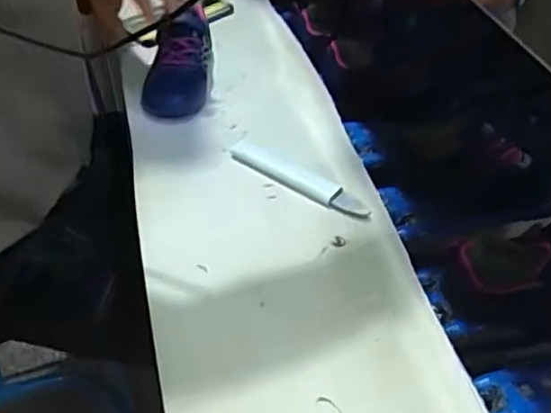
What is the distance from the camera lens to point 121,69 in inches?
30.59

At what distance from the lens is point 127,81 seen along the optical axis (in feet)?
2.559

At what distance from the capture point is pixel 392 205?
2.478 feet

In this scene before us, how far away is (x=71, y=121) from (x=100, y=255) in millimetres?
164

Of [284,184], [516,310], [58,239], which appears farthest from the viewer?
[58,239]

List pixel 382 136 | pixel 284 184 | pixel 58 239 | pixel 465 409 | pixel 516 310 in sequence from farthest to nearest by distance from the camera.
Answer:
pixel 382 136 > pixel 58 239 > pixel 284 184 > pixel 516 310 > pixel 465 409

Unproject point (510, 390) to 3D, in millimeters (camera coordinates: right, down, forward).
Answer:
(209, 164, 554)

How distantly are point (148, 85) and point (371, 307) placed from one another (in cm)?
40.3

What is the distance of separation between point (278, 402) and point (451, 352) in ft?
0.482

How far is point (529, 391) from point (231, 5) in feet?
2.206

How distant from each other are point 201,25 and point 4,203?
31.3cm

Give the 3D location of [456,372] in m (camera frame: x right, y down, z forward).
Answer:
(0.143, 0.131, 0.492)

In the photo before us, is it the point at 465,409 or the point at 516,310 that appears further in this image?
the point at 516,310

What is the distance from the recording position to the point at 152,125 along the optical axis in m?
0.748

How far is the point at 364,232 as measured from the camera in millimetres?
614

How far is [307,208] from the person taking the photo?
64.7 centimetres

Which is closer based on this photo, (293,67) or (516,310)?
(516,310)

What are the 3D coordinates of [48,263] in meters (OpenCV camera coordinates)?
(-0.257, 0.064, 0.722)

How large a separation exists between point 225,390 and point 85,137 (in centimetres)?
44.7

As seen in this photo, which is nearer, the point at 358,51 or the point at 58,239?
the point at 58,239

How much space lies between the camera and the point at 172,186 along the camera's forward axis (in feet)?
2.275

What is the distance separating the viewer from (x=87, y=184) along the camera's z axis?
0.839 m

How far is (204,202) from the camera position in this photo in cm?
67.3
